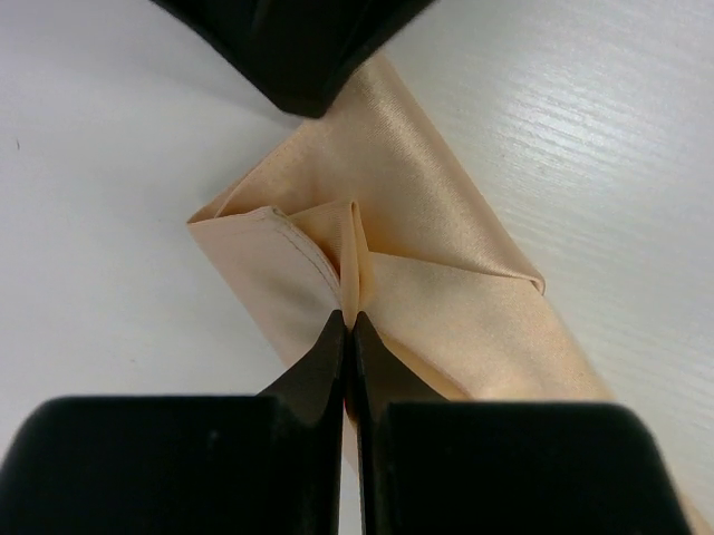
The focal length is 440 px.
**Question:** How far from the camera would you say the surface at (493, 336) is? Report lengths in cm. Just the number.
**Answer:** 15.1

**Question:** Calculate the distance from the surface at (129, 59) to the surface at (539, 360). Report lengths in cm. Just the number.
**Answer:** 17.4

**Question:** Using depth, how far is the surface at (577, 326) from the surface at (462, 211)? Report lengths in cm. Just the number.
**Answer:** 5.9

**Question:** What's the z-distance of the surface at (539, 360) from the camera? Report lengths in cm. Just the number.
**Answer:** 15.2

